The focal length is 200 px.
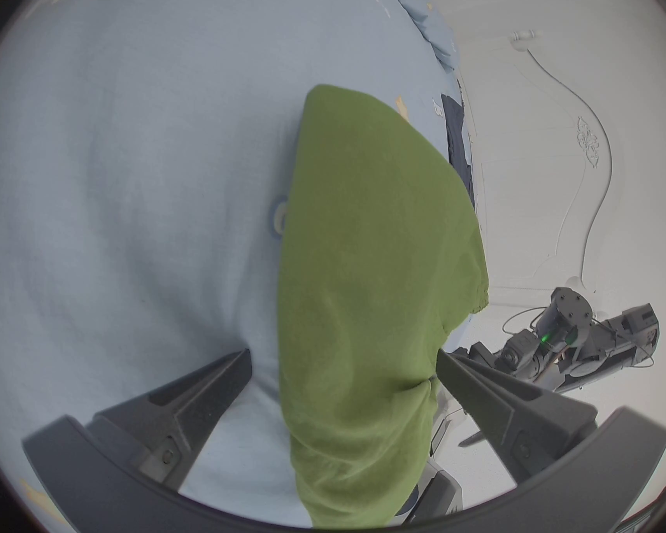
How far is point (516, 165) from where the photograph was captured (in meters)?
0.579

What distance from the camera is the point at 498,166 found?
2.079 ft

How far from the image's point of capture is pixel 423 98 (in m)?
0.255

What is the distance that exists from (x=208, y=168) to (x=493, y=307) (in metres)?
0.975

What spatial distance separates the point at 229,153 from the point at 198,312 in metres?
0.065

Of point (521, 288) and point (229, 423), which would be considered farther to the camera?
point (521, 288)

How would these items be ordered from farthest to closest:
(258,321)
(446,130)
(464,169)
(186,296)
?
(464,169)
(446,130)
(258,321)
(186,296)

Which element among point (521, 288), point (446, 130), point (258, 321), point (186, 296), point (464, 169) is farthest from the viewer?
point (521, 288)

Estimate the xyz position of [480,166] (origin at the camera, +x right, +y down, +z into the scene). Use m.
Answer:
(0.642, -0.433, 0.689)

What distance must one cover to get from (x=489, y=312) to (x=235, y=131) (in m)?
0.978

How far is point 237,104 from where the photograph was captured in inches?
2.77

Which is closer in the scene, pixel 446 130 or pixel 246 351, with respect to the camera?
pixel 246 351

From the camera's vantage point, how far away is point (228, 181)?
0.243 ft

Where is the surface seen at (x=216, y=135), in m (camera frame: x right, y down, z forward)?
(-0.049, -0.053, 0.067)

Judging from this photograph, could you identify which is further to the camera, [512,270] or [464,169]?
[512,270]

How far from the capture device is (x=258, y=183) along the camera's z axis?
0.084 meters

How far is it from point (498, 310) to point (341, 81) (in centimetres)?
94.0

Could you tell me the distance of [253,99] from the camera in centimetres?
7.5

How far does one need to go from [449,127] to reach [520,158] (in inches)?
21.64

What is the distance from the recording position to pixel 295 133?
0.310 feet

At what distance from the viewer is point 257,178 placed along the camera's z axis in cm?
8.3

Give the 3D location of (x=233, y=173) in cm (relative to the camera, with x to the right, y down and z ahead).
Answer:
(-4.2, -3.8, 7.5)

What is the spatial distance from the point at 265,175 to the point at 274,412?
0.119 m
